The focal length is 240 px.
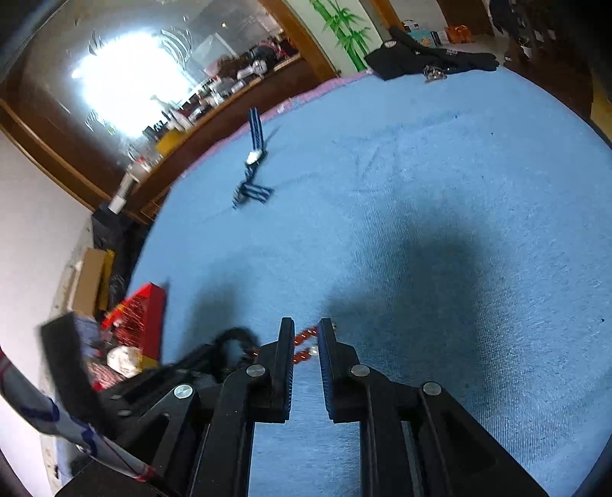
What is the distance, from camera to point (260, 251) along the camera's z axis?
0.811 ft

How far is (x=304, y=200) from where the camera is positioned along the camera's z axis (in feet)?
0.820

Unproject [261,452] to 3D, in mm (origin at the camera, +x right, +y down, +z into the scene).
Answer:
(-32, 148, 138)

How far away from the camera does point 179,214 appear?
46.1 cm

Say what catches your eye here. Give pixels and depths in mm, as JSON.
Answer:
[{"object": "red beads", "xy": [304, 338], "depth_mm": 171}, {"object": "scrunchie", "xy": [237, 337], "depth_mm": 206}]

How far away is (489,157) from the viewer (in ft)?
0.488

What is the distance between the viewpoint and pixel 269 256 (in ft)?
0.775

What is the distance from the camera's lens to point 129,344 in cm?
26.8

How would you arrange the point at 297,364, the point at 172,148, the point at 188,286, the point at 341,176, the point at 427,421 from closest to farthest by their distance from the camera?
1. the point at 427,421
2. the point at 297,364
3. the point at 341,176
4. the point at 188,286
5. the point at 172,148

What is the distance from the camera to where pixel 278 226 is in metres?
0.252

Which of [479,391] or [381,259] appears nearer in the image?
[479,391]

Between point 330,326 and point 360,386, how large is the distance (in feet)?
0.139

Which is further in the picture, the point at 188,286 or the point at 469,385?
the point at 188,286

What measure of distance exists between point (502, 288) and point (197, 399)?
17.3cm

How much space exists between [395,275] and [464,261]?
5.2 cm

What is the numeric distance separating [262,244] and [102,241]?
54.95 inches

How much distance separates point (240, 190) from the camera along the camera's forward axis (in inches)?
12.30

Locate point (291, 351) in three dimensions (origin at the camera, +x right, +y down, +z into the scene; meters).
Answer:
(-0.004, 0.037, 0.095)
